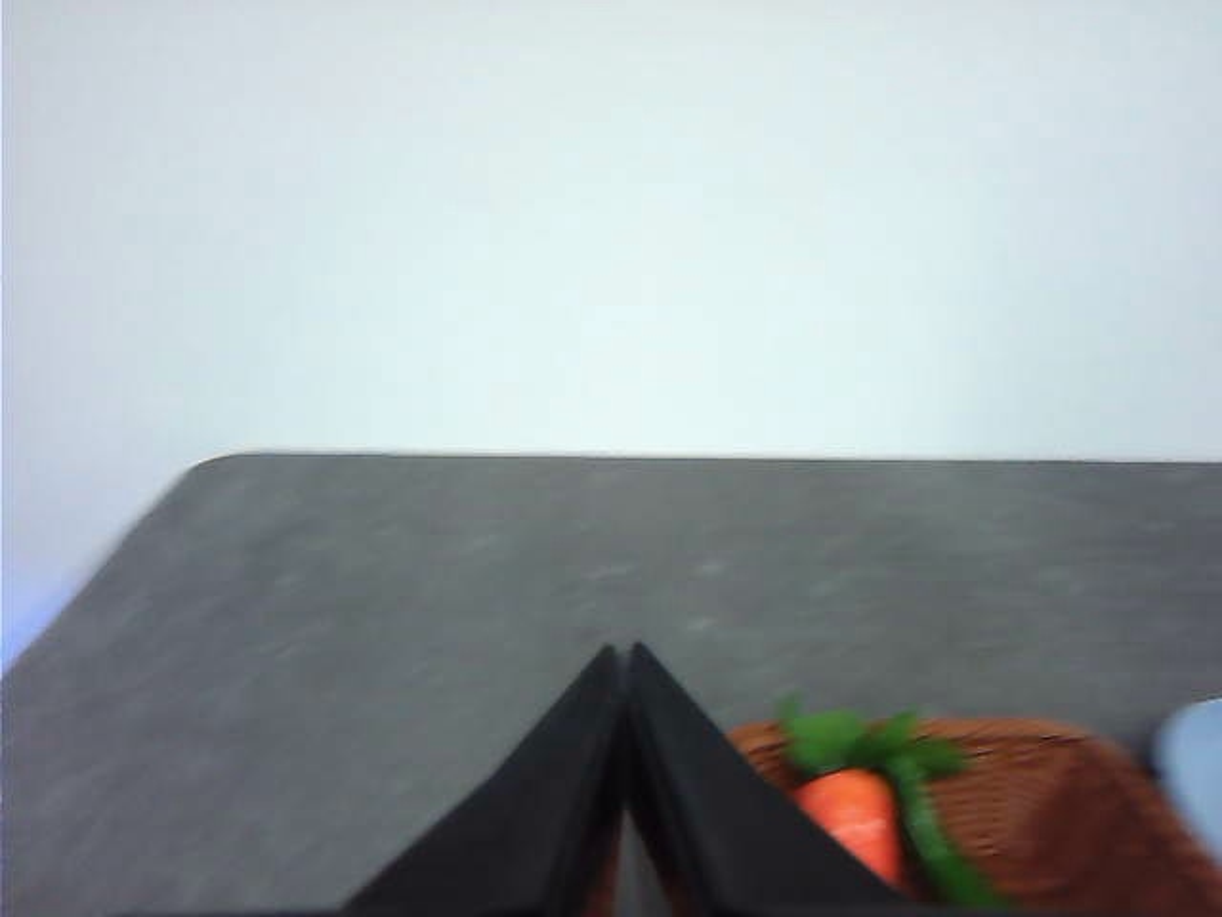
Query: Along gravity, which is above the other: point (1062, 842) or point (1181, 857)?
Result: Point (1181, 857)
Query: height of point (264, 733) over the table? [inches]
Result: 0.0 inches
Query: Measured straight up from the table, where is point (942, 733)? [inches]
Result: 2.6 inches
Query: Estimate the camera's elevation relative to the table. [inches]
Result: 13.9 inches
